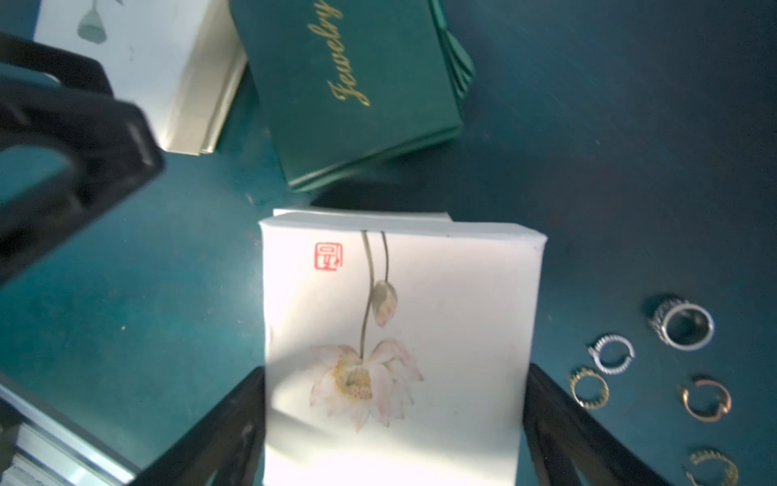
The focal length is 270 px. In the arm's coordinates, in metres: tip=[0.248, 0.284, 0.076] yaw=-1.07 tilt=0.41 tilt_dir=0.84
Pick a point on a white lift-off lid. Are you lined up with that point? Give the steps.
White lift-off lid: pixel (399, 302)
Spot straight below the gripper: (401, 393)
Error right in the image ≈ 0.000 m
Error up in the image ≈ 0.034 m
Image right, in the arm's axes = (cos(yaw), sin(yaw)) = (cos(-1.07), sin(-1.07)) = (0.480, -0.877)
Image up, in the arm's axes = (-sin(yaw), cos(yaw)) = (0.877, 0.480)
Move = error right * image right + error up * image up = 0.000 * (0.480, -0.877) + 0.034 * (0.877, 0.480) = (0.030, 0.016) m
New position = tip + move = (0.248, 0.284) + (0.030, 0.016) = (0.278, 0.300) m
Distance to move = sqrt(0.030^2 + 0.016^2) = 0.034 m
Lined up (within 0.02 m)? 0.034 >= 0.02, so no
